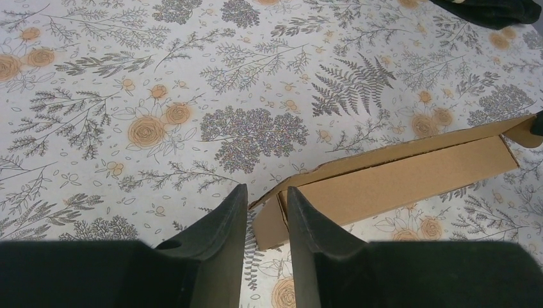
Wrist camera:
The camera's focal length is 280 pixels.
Which sits in front relative to the camera, pixel (x=93, y=31) or pixel (x=84, y=164)?
pixel (x=84, y=164)

How long would a straight line from pixel (x=97, y=136) to pixel (x=75, y=217) be?
8.9 centimetres

Can you tell how far pixel (x=75, y=217) is from the camera?
26.7 centimetres

Report the depth value at pixel (x=371, y=238).
31.1 centimetres

How far is pixel (x=84, y=164) from pixel (x=447, y=203)?
42.7 centimetres

16 centimetres: is pixel (x=249, y=274) farther than that from the camera?
yes

